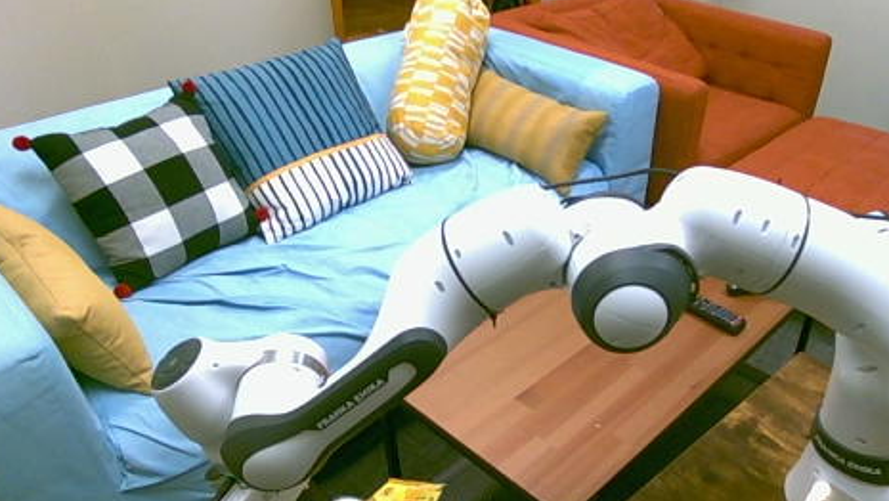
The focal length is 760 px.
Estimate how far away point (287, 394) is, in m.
0.777
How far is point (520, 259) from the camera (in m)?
0.726
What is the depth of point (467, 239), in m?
0.733
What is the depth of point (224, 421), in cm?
82.5
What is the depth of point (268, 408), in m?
0.758
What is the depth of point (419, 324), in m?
0.733
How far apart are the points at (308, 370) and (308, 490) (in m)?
0.243
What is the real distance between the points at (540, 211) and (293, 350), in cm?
31.9
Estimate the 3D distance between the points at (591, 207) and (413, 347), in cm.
23.6
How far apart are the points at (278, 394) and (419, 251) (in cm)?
20.7
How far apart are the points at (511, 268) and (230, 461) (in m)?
0.341
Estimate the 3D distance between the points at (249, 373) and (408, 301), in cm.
21.0
